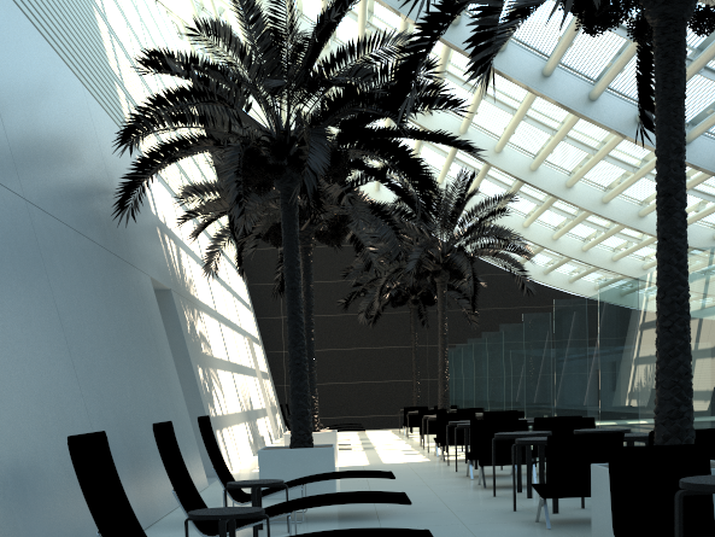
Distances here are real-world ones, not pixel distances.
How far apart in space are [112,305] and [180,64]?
3811 mm

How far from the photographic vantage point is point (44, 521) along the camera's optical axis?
7.45 m

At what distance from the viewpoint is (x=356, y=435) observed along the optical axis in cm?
3418

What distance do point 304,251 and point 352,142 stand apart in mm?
6093

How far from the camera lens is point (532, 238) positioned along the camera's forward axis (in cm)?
3270

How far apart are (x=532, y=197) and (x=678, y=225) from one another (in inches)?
843

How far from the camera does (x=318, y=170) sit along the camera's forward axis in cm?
1276

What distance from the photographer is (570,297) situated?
128 feet

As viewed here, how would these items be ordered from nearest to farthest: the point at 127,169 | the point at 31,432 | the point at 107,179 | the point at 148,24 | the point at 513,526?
1. the point at 31,432
2. the point at 513,526
3. the point at 107,179
4. the point at 127,169
5. the point at 148,24

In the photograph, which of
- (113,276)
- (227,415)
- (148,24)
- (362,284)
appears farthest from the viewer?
(148,24)

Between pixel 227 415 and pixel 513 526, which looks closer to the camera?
pixel 513 526

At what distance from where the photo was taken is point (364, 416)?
3857cm

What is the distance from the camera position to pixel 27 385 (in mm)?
8145

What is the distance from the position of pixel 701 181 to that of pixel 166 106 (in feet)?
40.6

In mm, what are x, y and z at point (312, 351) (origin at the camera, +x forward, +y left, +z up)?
(20001, 840, -1547)

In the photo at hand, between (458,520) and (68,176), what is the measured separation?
584 cm

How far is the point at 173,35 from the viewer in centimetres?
3665

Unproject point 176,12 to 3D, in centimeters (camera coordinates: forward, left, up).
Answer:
(3331, 531, 726)

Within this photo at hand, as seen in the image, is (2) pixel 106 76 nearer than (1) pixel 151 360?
No

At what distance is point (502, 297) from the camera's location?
39.1 meters

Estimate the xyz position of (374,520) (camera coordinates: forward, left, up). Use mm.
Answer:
(10685, -180, -2574)

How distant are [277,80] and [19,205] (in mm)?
3986

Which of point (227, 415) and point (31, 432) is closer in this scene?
point (31, 432)
